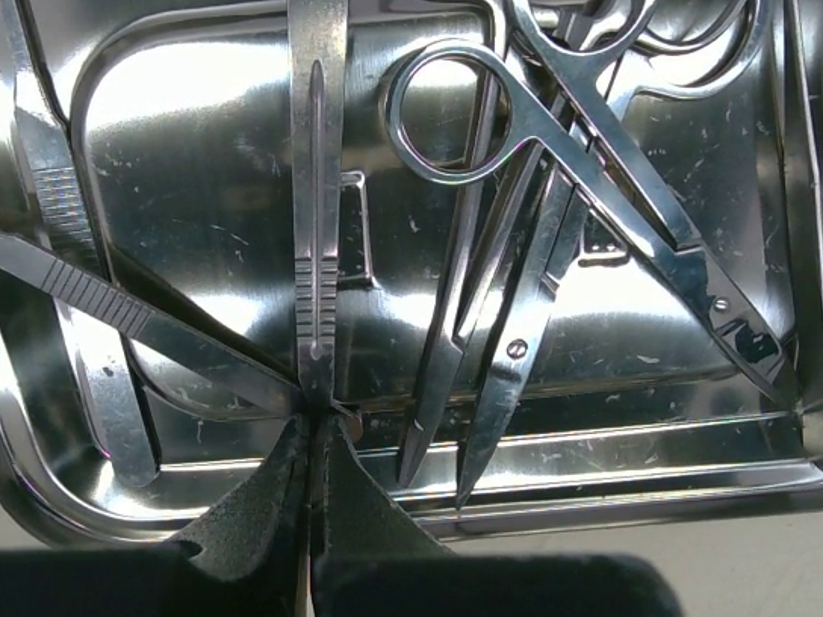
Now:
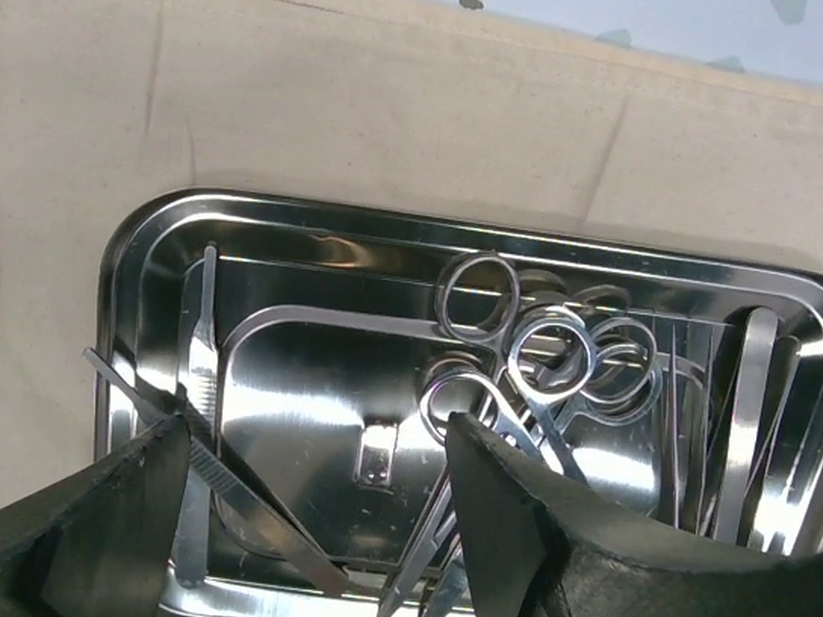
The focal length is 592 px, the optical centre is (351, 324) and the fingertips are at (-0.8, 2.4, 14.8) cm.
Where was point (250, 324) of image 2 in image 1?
[96, 63]
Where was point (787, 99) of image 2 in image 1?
out of view
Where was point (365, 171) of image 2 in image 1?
out of view
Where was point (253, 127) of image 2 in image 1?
out of view
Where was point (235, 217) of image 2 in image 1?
out of view
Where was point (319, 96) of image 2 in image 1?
out of view
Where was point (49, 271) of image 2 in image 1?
out of view
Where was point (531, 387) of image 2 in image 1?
[559, 49]
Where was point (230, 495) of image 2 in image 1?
[151, 335]
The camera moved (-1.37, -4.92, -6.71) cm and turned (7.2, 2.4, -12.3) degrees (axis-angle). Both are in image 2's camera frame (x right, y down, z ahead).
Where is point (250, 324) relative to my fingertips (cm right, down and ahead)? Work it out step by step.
In image 1: (96, 63)
Lens distortion: small
Without the rotation = (96, 63) rotated by (-7.2, -2.4, 12.3) degrees = (132, 95)
Shift in y = 95 − 324 = -229 px
Pixels from centre = 95 − 324 = -229 px
Depth = (focal length × move down − pixels from centre × move ahead) ÷ shift = (592 × (-4.92) − (-229) × (-6.71)) ÷ (-229) = (-2912.64 − 1536.59) ÷ (-229) = -4449.23 ÷ (-229) = 19.4 cm
Right of the camera = (x − centre x) × depth ÷ focal length = (250 − 351) × 19.4 ÷ 592 = -3.3 cm
Down from the camera = (y − centre y) × depth ÷ focal length = (324 − 324) × 19.4 ÷ 592 = 0.0 cm
From the fingertips = (right, down, depth) − fingertips = (-3.3, 0.0, 19.4) − (-0.8, 2.4, 14.8) = (-2.5, -2.4, 4.6) cm
Between the fingers? no
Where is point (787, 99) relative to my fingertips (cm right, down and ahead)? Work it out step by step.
In image 1: out of view, so can't triangulate
Depth by eye ≈ 17.4 cm
Right of the camera ≈ 13.0 cm
Down from the camera ≈ -6.7 cm
From the fingertips = (right, down, depth) − fingertips = (13.0, -6.7, 17.4) − (-0.8, 2.4, 14.8) = (13.8, -9.1, 2.6) cm
Between the fingers? no
